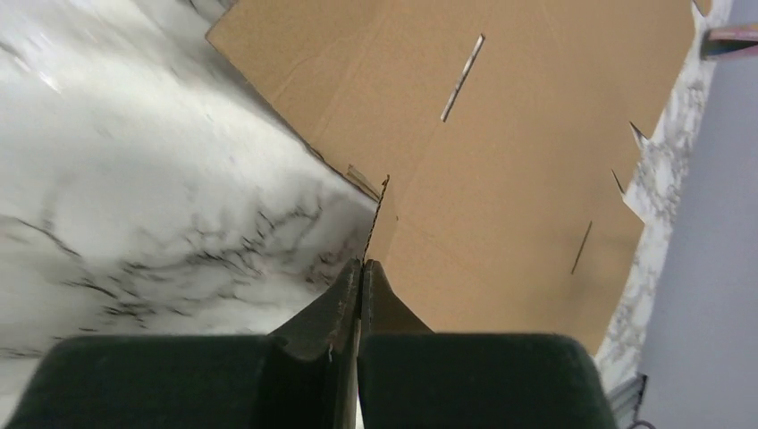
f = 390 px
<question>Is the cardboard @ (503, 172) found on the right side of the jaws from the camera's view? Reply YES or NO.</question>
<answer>YES</answer>
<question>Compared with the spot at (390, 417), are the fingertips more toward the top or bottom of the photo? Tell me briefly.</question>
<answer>The fingertips are nearer the top of the photo than the spot at (390, 417).</answer>
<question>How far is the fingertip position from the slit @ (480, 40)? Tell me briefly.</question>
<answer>16.1cm, roughly.</answer>
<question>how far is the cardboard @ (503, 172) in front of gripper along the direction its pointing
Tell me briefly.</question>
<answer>About 11.5cm.</answer>
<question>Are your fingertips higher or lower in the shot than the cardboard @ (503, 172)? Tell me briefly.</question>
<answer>In the shot, the fingertips appear lower than the cardboard @ (503, 172).</answer>
